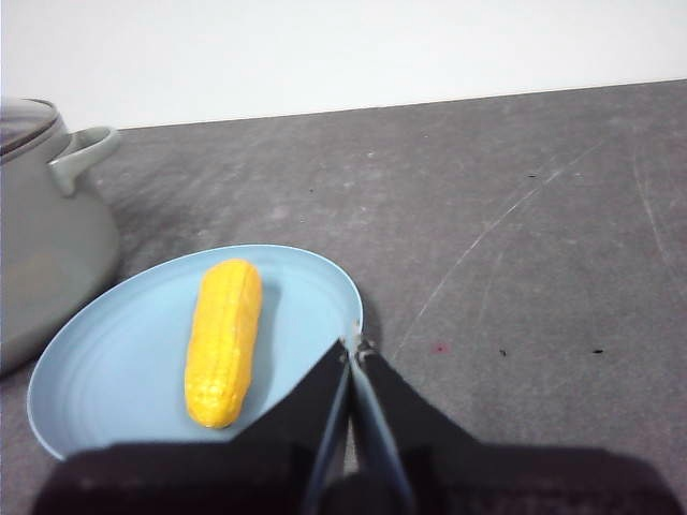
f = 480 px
Query: Is the cob thinner than 0.02 m across? Answer yes or no.
Result: no
Query: I need the plate at <98, 376> at the cob. Do I move it left or right in the picture?
Result: right
